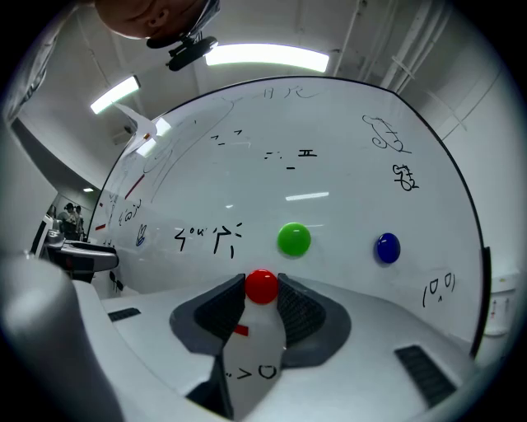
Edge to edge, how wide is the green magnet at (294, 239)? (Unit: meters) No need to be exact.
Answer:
0.03m
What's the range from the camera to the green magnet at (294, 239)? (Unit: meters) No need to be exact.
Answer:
0.11m
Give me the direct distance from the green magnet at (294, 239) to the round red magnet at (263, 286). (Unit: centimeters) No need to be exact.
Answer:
5cm
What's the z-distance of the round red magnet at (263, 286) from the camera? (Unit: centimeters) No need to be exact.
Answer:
10cm
